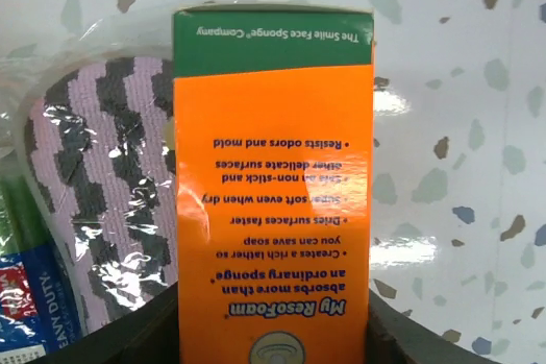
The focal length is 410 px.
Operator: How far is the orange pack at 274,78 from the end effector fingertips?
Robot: ~0.078 m
